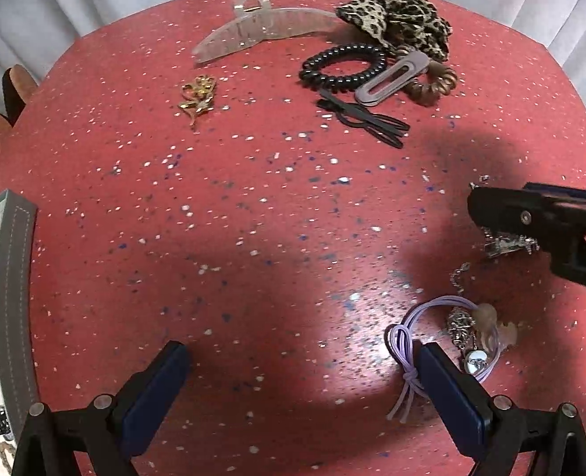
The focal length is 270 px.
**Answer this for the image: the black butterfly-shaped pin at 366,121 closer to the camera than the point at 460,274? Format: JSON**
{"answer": false}

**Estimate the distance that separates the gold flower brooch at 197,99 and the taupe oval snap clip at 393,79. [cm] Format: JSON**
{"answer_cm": 12.4}

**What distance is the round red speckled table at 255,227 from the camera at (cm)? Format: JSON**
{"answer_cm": 12.9}

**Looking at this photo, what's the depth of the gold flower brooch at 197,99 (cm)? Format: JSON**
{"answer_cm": 15.5}

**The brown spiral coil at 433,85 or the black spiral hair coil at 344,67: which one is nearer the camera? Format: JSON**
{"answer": "brown spiral coil"}

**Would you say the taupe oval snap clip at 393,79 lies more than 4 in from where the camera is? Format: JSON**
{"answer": true}

